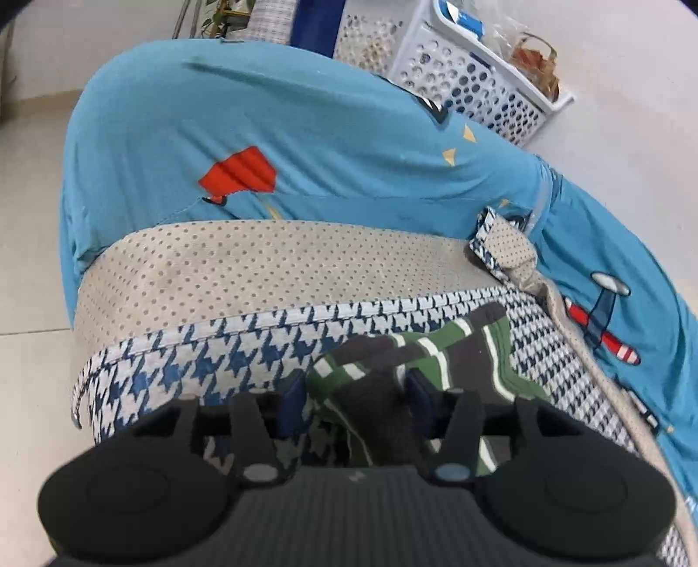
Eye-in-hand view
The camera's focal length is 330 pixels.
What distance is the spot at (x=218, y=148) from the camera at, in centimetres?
18.9cm
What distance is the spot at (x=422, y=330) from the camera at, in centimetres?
27.6cm
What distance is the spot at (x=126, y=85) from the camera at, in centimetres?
12.7cm
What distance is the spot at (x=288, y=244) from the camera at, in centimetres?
24.8cm
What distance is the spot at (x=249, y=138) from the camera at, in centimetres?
19.4cm
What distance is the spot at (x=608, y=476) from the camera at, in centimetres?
4.7cm
